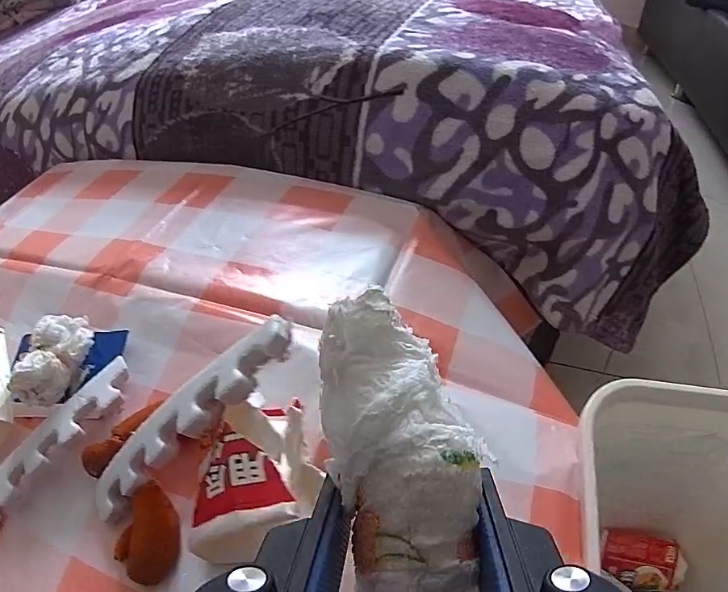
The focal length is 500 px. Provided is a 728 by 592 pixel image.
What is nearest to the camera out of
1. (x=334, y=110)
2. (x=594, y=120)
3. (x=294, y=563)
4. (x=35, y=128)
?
(x=294, y=563)

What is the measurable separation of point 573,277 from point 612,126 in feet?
0.463

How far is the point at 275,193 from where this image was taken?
16.55 inches

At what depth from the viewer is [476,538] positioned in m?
0.090

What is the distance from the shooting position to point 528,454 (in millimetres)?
249

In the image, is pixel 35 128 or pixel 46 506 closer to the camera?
pixel 46 506

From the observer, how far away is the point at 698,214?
1.357ft

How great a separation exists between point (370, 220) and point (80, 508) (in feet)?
0.963

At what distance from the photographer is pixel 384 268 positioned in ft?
1.168

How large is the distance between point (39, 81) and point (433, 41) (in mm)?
529

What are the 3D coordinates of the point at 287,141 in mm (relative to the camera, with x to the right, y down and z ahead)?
(-74, -148, 457)

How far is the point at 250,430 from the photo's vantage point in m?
0.199

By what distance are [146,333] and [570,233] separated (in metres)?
0.336

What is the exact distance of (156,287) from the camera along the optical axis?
330 millimetres

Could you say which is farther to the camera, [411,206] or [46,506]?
[411,206]

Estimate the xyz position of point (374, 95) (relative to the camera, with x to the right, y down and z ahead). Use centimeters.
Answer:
(0.6, -18.2, 42.5)

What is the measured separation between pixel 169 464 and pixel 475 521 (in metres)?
0.208

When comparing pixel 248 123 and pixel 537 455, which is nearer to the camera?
pixel 537 455

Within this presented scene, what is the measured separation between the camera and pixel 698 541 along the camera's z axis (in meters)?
0.360

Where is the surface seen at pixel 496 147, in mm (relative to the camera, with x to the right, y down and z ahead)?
(111, -130, 405)

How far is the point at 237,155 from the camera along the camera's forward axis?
1.560 ft

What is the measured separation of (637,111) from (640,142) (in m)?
0.034

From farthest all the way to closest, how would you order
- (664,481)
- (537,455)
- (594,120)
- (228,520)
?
1. (594,120)
2. (664,481)
3. (537,455)
4. (228,520)
